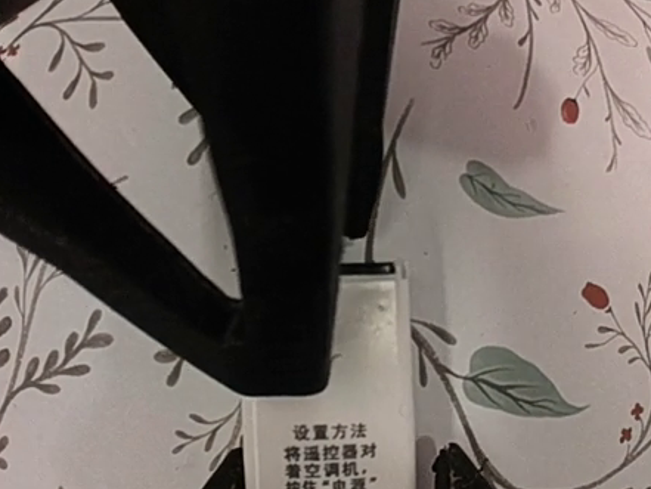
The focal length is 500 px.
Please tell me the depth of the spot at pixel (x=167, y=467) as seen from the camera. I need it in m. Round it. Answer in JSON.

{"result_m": 0.10}

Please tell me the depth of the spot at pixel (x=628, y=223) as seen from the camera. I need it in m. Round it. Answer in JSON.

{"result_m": 0.11}

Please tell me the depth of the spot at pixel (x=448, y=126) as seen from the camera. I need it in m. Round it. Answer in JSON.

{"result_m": 0.12}

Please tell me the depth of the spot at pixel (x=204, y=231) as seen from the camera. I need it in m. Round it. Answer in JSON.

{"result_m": 0.11}

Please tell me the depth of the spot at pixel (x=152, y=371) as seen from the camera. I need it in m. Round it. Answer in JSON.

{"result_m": 0.10}

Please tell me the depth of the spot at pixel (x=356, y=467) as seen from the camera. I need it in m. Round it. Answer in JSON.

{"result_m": 0.08}

